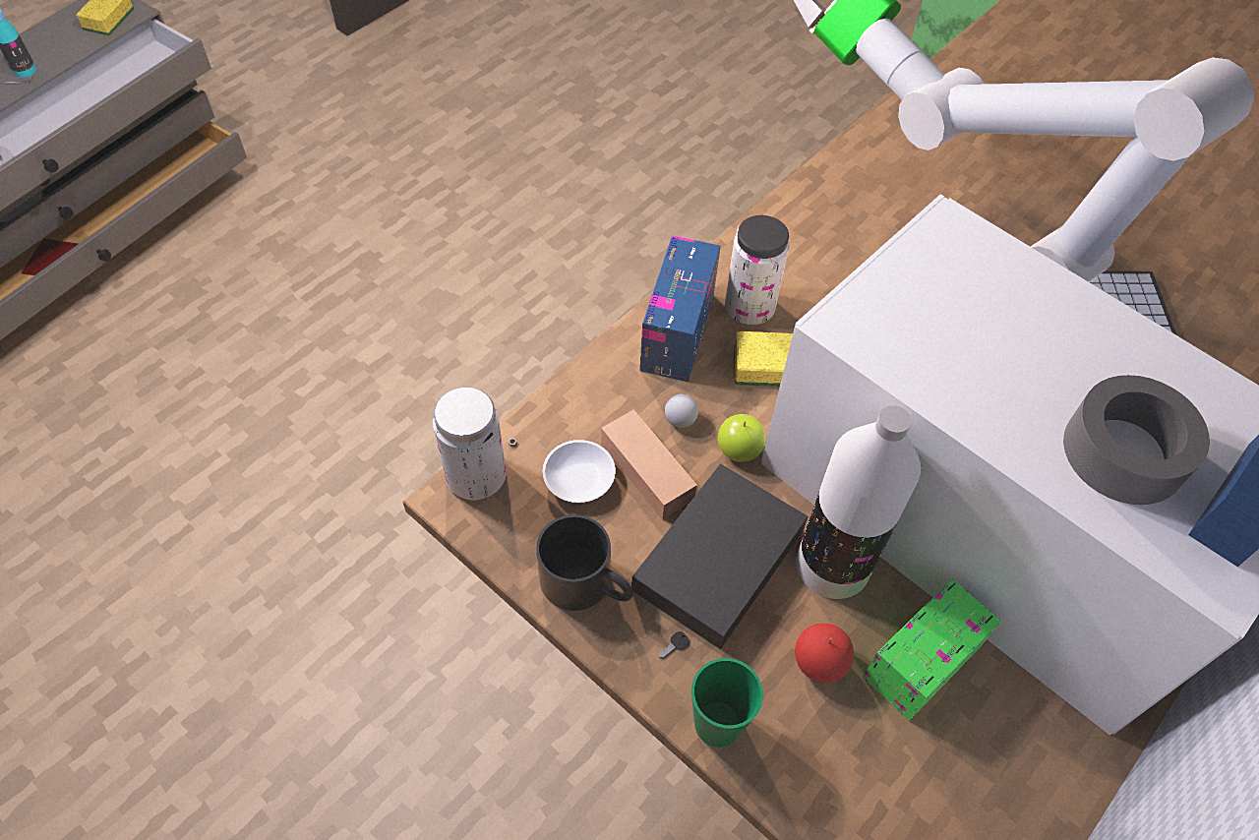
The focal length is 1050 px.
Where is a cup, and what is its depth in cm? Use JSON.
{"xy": [725, 700], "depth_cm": 113.9}
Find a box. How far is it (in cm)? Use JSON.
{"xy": [679, 308], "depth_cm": 132.5}
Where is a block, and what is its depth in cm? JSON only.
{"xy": [648, 464], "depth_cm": 127.2}
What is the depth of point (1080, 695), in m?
1.134
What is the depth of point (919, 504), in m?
1.129
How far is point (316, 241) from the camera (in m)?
2.597
